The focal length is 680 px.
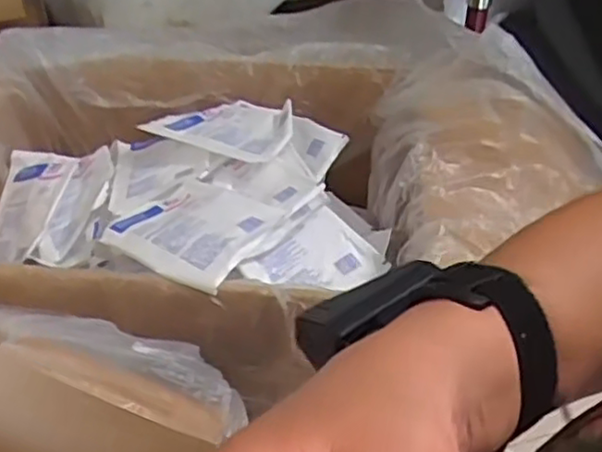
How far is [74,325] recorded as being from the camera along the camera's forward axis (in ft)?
1.858

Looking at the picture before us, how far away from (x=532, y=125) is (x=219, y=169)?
1.159ft

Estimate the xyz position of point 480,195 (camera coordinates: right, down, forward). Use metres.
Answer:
(0.180, -0.030, 0.690)

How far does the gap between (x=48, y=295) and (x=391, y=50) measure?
1.841 ft

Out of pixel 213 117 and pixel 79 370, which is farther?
pixel 213 117

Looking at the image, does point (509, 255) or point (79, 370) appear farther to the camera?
point (79, 370)

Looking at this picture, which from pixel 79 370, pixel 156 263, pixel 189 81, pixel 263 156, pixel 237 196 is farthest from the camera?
pixel 189 81

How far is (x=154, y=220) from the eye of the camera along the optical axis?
69.5 centimetres

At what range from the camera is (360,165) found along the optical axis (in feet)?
3.177

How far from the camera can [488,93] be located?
73.3 cm

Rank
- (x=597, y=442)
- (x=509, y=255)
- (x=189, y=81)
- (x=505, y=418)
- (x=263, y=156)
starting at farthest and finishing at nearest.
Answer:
1. (x=189, y=81)
2. (x=263, y=156)
3. (x=509, y=255)
4. (x=505, y=418)
5. (x=597, y=442)

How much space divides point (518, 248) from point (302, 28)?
2.440 feet

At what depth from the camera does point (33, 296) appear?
64.4cm

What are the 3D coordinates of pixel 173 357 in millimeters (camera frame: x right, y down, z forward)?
(-106, 109, 557)

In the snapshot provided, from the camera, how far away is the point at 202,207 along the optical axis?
0.691 m

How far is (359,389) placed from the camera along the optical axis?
200 mm

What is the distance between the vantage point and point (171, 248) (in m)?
0.643

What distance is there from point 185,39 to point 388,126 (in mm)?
360

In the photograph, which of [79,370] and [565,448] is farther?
[79,370]

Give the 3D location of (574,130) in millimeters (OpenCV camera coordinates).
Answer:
(285, -100, 722)

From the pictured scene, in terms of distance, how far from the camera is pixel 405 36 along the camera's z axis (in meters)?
0.915

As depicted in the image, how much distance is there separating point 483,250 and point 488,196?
81mm

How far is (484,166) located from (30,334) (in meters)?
0.480
